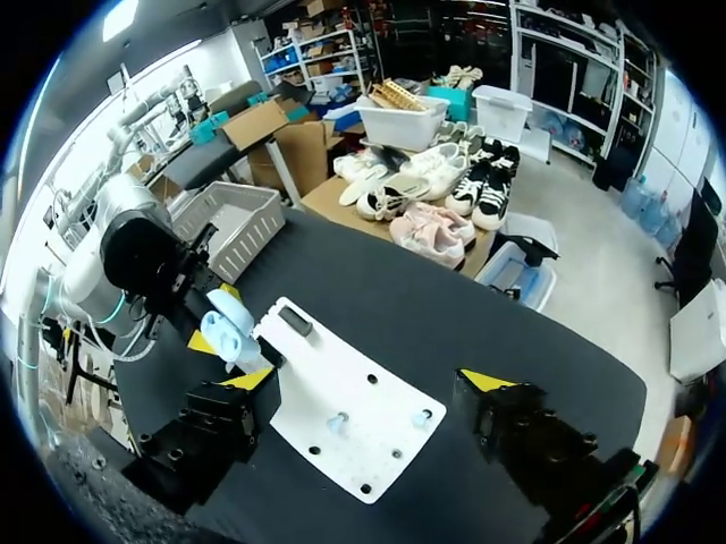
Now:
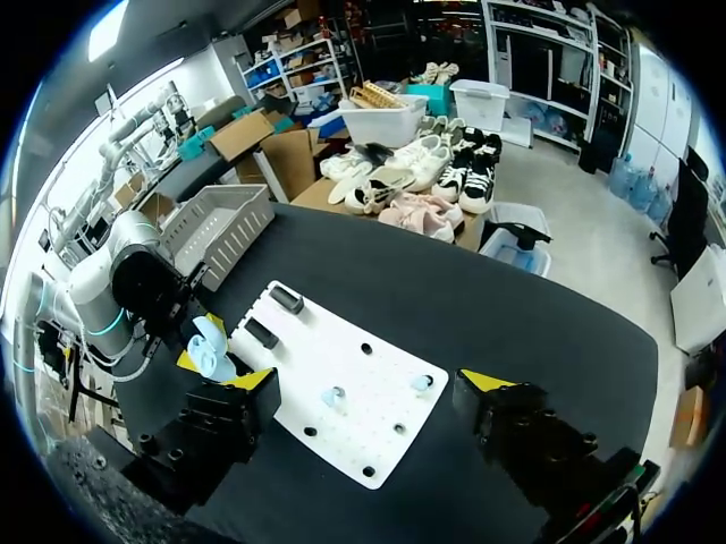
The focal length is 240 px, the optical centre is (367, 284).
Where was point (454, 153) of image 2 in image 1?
[471, 163]
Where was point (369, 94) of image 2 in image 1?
[388, 93]
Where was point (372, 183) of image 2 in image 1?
[386, 189]
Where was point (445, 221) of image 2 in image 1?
[457, 238]
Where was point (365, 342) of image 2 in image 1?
[372, 373]
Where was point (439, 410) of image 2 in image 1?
[435, 438]
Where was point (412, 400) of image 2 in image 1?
[410, 430]
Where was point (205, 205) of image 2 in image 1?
[214, 199]
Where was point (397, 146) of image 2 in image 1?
[414, 150]
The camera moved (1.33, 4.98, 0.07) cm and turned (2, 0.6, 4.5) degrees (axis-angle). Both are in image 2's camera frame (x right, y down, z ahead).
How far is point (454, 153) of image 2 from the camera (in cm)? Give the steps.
Match in image 1: (471, 163)
Lens distortion: too large to triangulate
Depth ~ 83.3 cm
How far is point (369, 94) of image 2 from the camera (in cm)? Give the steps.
Match in image 1: (388, 93)
Lens distortion: too large to triangulate
Depth ~ 95.8 cm
